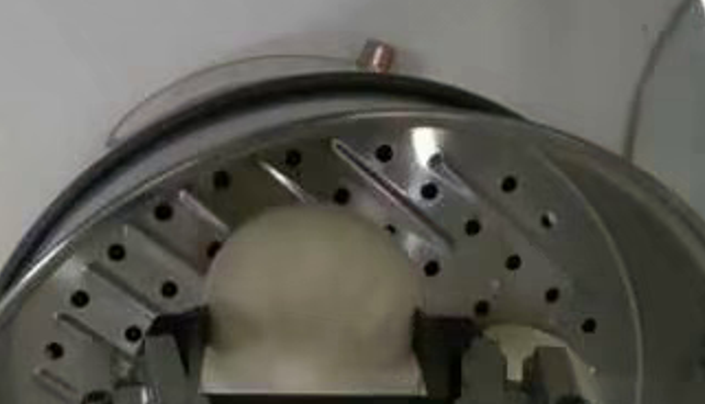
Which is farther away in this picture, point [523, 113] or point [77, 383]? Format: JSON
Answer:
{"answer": "point [523, 113]"}
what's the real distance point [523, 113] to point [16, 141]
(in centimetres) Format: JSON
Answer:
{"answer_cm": 29.6}
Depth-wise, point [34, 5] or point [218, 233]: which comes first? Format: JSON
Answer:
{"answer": "point [218, 233]"}
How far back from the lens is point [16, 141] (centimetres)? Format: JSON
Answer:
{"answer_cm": 37.4}
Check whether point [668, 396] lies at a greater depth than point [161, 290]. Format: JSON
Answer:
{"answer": true}
